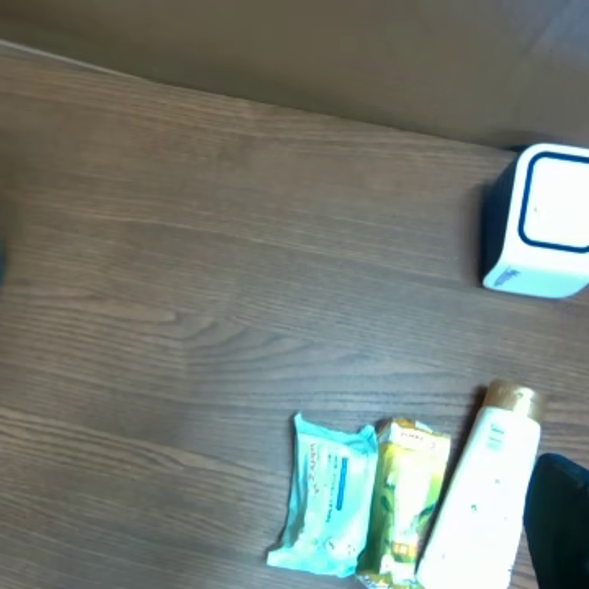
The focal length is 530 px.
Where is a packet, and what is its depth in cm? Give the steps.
Position in the image: (336, 455)
Endpoints: (291, 490), (368, 504)
Apparent span = sqrt((368 - 291)**2 + (504 - 490)**2) = 78 px
Real span ~ 6.5 cm
Depth = focal length * real span / apparent span = 530 * 6.5 / 78 = 44.2 cm
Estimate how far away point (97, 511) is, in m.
0.461
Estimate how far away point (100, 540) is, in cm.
45.4
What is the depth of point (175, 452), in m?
0.476
